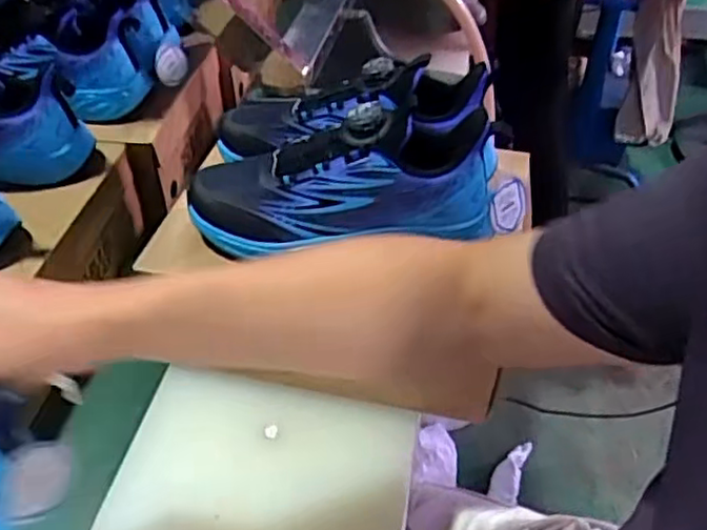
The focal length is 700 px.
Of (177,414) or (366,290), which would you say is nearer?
(366,290)

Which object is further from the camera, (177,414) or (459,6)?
(459,6)

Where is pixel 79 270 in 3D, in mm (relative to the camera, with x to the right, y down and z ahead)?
(-290, 6, 743)

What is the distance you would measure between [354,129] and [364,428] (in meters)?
0.26

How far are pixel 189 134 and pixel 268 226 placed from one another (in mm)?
376

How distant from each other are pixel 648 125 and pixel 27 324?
176.6cm

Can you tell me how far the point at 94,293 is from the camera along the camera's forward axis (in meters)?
0.39

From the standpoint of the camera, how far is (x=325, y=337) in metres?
0.42

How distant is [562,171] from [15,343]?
1765 millimetres

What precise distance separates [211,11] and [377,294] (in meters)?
0.64

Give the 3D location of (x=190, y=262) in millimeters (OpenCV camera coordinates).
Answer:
(-139, -2, 599)

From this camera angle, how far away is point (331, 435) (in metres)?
0.61

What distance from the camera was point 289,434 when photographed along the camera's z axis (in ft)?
2.01

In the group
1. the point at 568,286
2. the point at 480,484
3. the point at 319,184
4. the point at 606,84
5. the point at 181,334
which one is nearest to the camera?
the point at 568,286

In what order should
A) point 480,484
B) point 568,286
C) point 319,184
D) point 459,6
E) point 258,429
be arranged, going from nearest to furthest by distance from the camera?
1. point 568,286
2. point 319,184
3. point 258,429
4. point 459,6
5. point 480,484

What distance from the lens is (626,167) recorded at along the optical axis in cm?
200.1

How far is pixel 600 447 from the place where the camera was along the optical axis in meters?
1.35

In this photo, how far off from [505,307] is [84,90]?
60.2 cm

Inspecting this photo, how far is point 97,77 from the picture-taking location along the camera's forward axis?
0.80 m

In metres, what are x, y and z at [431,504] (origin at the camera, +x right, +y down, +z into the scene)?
(0.079, 0.241, 0.707)

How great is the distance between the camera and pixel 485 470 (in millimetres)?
1369

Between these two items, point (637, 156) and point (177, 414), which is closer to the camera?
point (177, 414)

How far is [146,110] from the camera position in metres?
0.84
